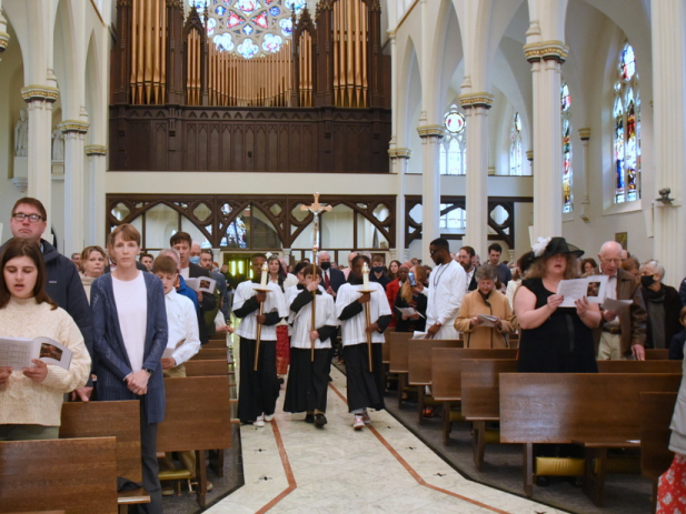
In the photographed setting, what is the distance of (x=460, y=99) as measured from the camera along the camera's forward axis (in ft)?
45.5

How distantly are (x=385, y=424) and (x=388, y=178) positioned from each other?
13.0m

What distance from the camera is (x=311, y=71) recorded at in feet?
66.6

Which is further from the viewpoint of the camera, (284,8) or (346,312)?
(284,8)

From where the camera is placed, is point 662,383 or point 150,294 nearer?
point 150,294

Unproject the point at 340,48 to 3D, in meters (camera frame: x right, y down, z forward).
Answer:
(-0.08, -5.80, 20.31)

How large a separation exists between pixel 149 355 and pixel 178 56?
17.3 m

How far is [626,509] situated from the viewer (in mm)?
4490

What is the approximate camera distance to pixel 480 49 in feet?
44.9

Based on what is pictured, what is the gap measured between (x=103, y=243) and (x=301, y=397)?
13.0 meters

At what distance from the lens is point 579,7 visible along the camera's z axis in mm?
17755

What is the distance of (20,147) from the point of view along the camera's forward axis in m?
20.7

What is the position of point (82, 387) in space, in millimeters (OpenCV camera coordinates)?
(-1263, 637, 3418)

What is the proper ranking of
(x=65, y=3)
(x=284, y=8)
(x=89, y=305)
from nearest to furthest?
(x=89, y=305)
(x=65, y=3)
(x=284, y=8)

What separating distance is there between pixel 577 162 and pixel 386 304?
13621mm

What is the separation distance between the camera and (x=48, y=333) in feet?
9.31

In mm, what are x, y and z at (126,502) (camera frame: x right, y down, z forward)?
(-947, 1074, 3076)

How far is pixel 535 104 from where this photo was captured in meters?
11.2

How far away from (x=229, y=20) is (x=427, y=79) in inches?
350

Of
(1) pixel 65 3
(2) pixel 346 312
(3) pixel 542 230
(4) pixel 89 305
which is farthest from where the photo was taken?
(1) pixel 65 3

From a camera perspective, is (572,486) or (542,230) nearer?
(572,486)

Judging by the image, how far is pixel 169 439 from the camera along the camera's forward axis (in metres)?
4.35

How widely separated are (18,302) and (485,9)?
12.2 metres
